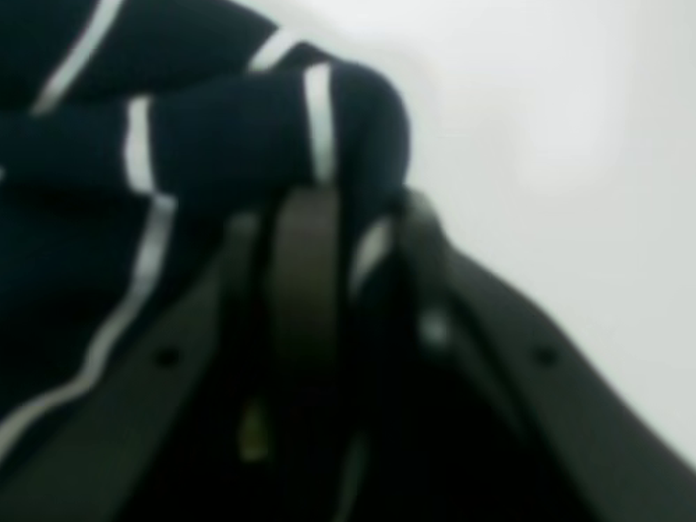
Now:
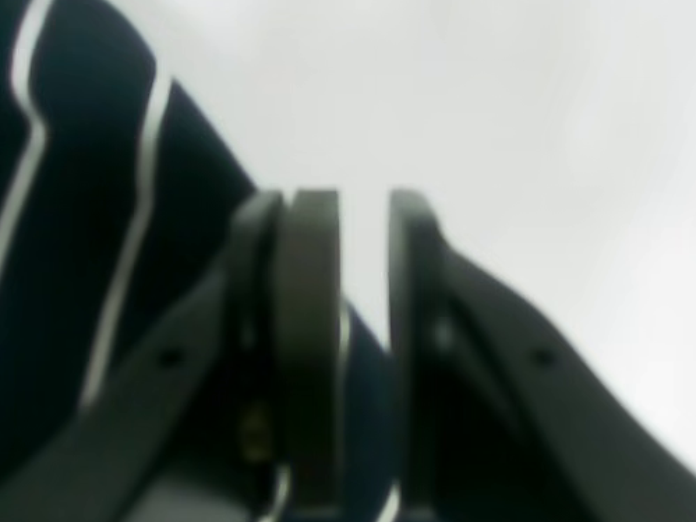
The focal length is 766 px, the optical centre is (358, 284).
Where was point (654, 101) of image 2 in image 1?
out of view
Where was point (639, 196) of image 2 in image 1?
out of view
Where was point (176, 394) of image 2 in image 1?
on the gripper
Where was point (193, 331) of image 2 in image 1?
on the gripper
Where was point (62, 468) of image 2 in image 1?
on the gripper
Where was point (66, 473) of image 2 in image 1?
on the gripper
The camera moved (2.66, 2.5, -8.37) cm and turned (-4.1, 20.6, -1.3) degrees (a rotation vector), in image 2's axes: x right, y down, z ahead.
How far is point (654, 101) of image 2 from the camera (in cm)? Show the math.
In image 1: out of view, so can't triangulate
Depth by eye ≈ 21.0 cm
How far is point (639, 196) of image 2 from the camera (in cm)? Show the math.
In image 1: out of view, so can't triangulate
Depth by eye ≈ 20.8 cm
